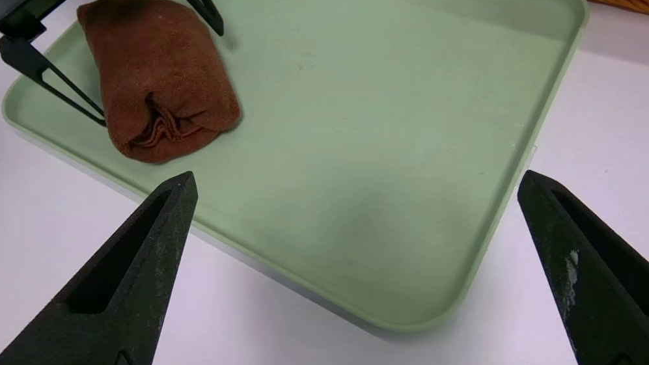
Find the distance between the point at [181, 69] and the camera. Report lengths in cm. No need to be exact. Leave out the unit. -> 26
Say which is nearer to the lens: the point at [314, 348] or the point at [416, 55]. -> point at [314, 348]
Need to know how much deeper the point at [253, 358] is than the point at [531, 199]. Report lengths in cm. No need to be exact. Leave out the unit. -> 11
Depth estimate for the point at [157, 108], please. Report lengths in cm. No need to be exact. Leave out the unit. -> 27
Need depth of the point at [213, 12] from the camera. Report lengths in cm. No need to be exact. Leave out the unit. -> 31
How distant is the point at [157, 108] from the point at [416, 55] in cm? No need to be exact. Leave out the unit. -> 18
